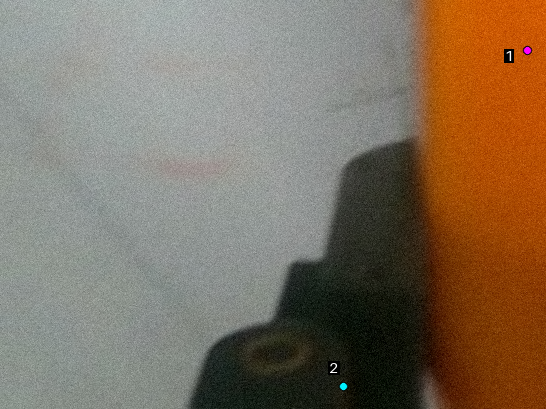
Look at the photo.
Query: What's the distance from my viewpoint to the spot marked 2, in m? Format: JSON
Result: {"answer_m": 0.068}
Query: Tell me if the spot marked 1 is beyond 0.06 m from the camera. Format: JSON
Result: {"answer": true}
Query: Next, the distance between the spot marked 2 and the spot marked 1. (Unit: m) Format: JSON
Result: {"answer_m": 0.037}
